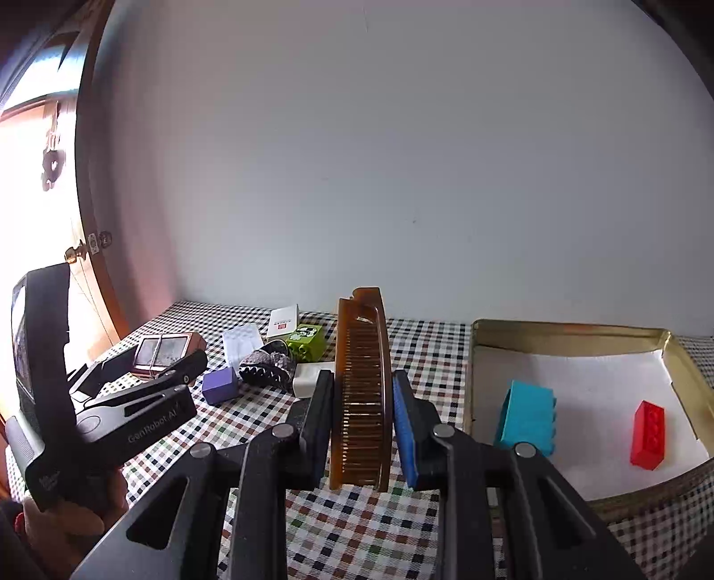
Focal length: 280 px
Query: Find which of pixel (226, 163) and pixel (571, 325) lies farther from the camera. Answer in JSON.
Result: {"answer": "pixel (226, 163)"}
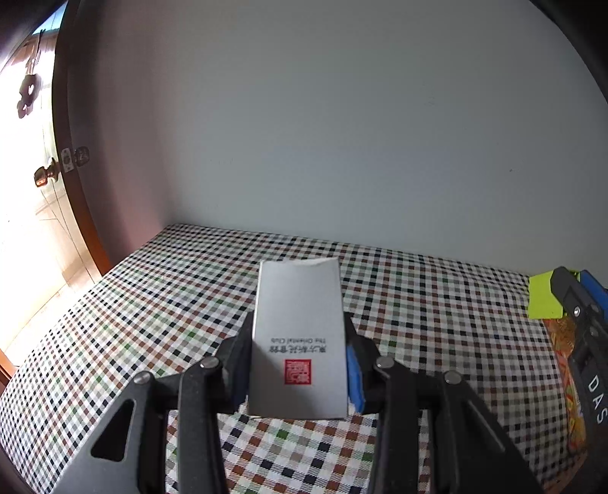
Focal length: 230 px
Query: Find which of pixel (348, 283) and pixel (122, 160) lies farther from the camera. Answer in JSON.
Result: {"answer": "pixel (122, 160)"}
